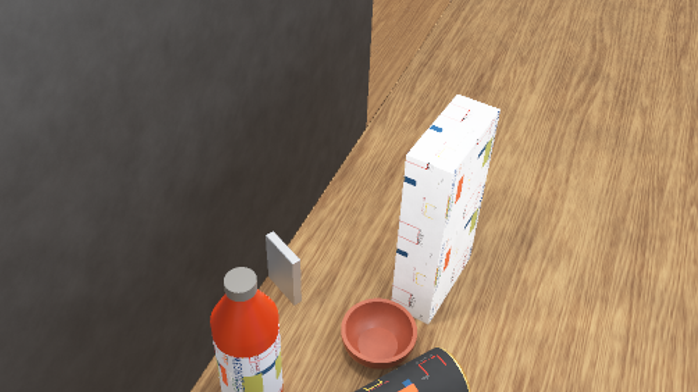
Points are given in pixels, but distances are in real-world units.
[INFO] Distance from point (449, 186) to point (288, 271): 240mm
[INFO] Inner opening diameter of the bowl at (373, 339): 76mm
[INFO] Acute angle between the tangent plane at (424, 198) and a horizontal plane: 90 degrees
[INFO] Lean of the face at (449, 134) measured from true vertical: 90 degrees
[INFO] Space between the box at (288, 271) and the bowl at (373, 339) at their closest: 67mm
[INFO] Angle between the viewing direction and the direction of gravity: 45 degrees
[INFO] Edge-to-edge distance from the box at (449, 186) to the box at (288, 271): 109mm
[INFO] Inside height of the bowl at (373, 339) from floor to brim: 29mm
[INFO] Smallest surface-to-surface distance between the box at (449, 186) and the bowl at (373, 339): 15mm
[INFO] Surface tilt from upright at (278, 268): 0 degrees
